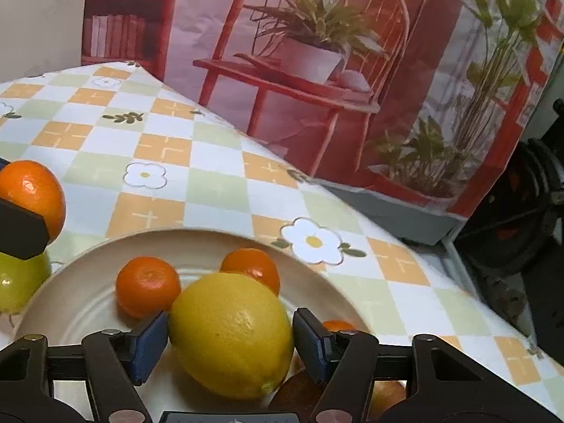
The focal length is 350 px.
Operator: Starting at the yellow lemon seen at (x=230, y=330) in the picture, which horizontal direction leads away from the apple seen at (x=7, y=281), right or left?
(A) left
(B) right
Robot: (B)
Operator: To tow the apple closer to the centre of the photo, which side of it should the rope be tied to, left or right?
(A) left
(B) right
Robot: (B)
Operator: If you were moving the beige plate seen at (x=72, y=307) instead, would you move it left or right, as the camera sees it, to put it dead centre?
(A) left
(B) right
Robot: (B)
